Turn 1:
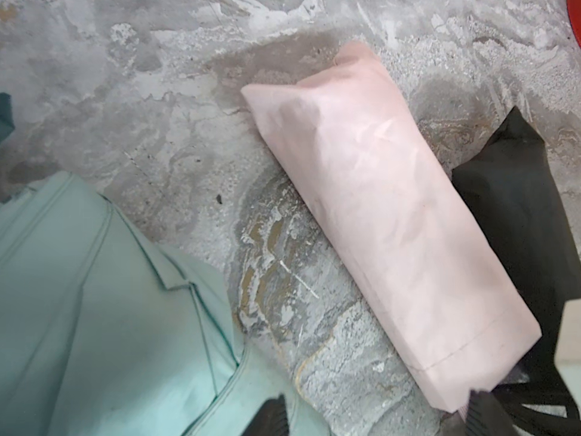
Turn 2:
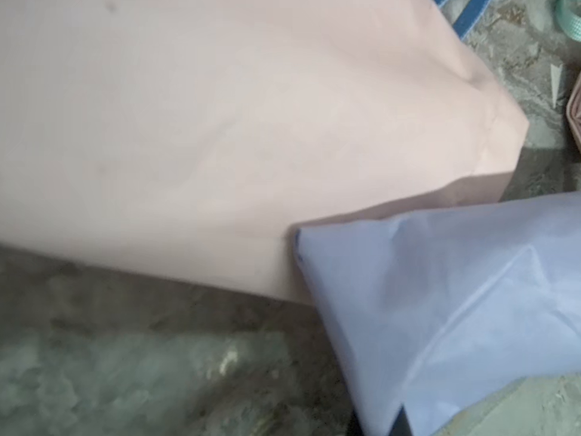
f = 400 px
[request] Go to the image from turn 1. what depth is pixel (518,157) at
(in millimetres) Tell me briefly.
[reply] 215 millimeters.
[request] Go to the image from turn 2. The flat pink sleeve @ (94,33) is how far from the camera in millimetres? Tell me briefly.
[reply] Approximately 62 millimeters.
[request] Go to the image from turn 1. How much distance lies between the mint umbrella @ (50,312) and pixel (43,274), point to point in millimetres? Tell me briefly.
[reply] Just about 10 millimeters.
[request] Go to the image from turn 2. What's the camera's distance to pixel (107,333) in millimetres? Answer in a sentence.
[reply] I'd estimate 99 millimeters.
